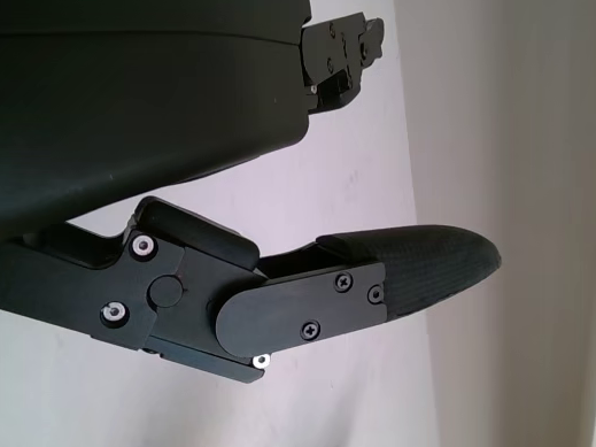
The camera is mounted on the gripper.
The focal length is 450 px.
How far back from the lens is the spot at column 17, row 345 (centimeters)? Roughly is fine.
15 cm.
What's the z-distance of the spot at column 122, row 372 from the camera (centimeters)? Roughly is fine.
19 cm.
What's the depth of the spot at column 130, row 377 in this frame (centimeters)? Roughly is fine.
19 cm.
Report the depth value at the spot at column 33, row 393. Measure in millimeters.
156 mm.
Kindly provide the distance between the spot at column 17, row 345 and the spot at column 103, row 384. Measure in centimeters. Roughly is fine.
4 cm.
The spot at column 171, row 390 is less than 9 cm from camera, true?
No.
